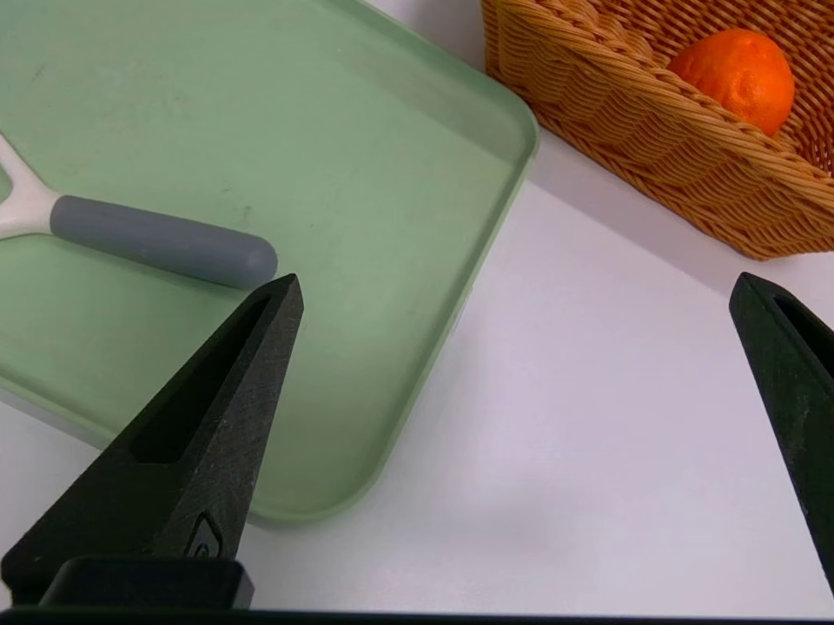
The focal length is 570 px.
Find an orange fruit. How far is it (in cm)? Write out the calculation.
Position in the image: (733, 63)
Opposite edges: (700, 40), (791, 103)
Size in pixels = sqrt((791 - 700)**2 + (103 - 40)**2) = 111 px
Physical size ~ 6.2 cm
Distance = focal length * physical size / size in pixels = 570 * 6.2 / 111 = 31.8 cm
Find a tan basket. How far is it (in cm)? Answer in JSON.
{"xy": [830, 187], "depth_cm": 27.4}
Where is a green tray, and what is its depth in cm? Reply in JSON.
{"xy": [270, 118], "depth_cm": 28.6}
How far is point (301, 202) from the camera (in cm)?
27.3
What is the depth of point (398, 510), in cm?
23.1
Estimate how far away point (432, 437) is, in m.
0.249
